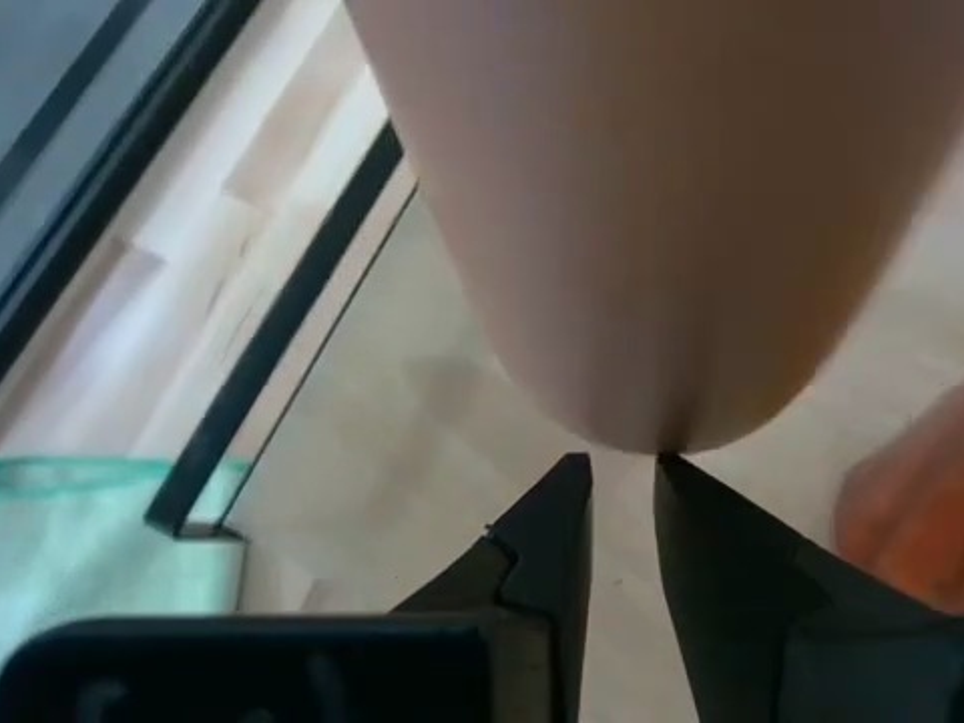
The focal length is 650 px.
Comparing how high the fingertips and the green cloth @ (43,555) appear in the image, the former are higher.
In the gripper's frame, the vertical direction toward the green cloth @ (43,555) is down.
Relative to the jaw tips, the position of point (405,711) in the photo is lower.
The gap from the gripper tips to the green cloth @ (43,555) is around 38.6 cm.
